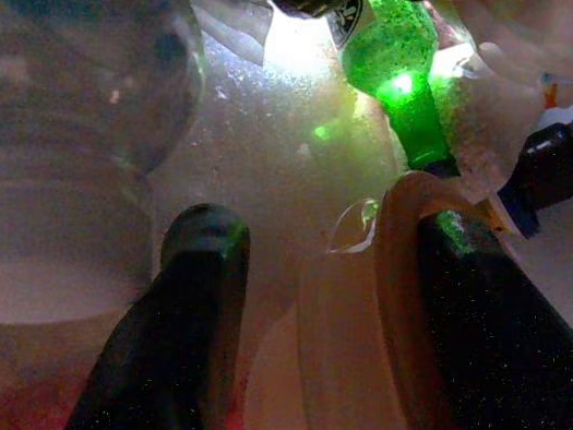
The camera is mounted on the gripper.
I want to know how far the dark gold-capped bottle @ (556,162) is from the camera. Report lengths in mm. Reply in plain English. 394 millimetres.
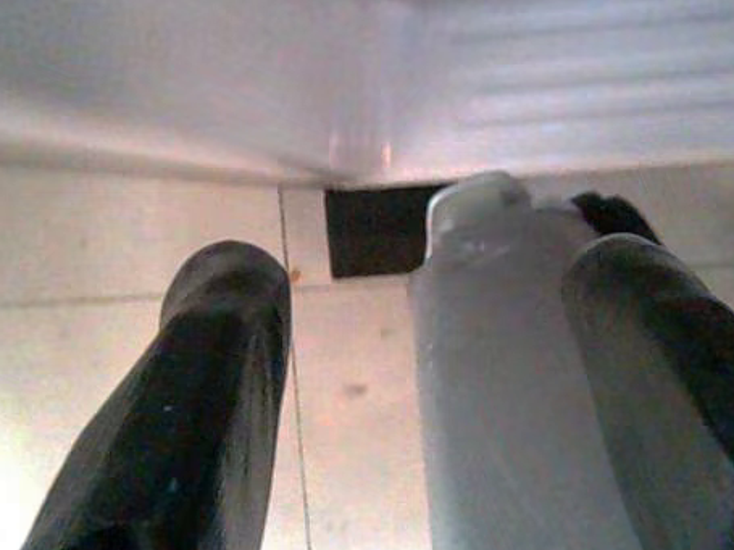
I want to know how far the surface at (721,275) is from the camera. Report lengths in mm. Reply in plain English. 533 millimetres.
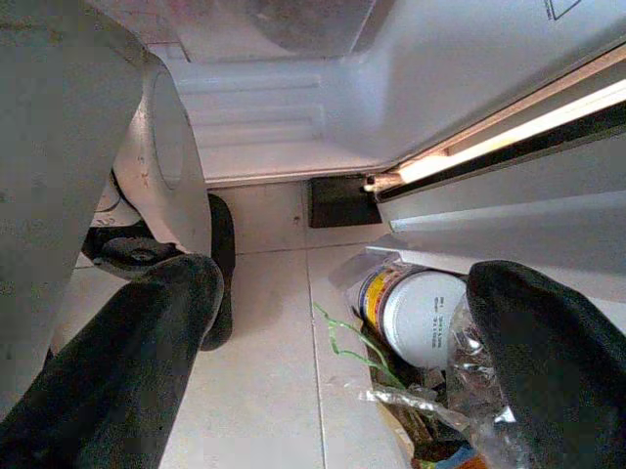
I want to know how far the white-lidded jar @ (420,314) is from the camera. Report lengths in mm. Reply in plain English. 607 millimetres.
